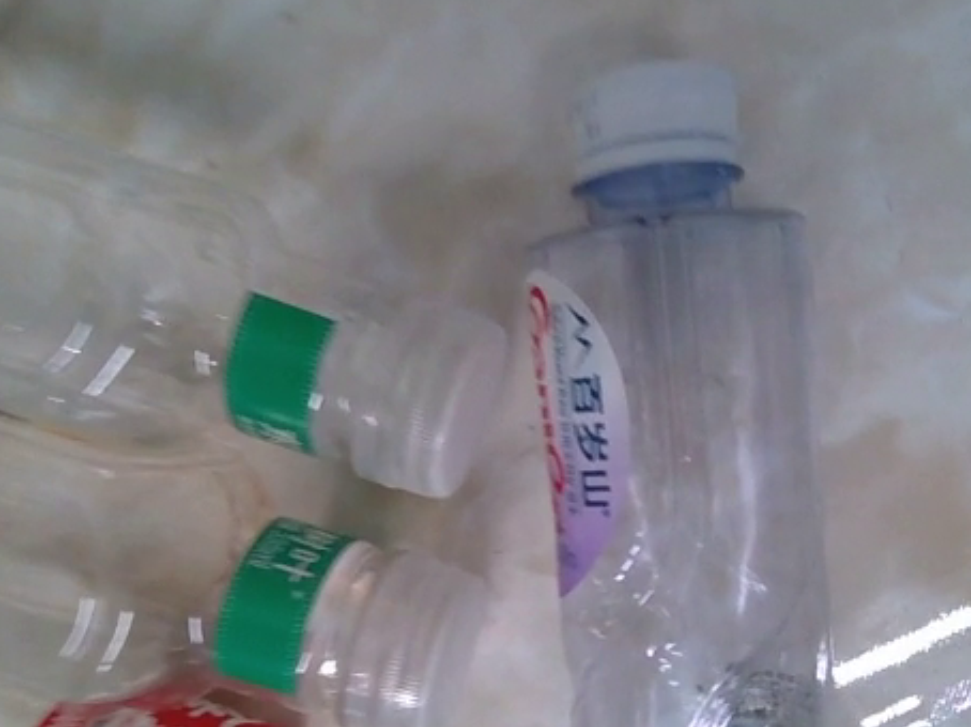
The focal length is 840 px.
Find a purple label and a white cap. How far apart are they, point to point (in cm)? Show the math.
Purple label: at (582, 398), depth ≈ 14.9 cm
White cap: at (649, 114), depth ≈ 14.9 cm
Difference in the image plane ≈ 5.2 cm
Depth difference = 14.9 − 14.9 = 0.0 cm
Distance = √(difference in the image plane² + depth difference²) = √(5.2² + 0.0²) = 5.2 cm
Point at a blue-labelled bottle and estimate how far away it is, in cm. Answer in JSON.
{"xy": [668, 308], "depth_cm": 14.2}
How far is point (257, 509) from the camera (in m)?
0.219
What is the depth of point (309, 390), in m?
0.161
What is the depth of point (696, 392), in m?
0.144
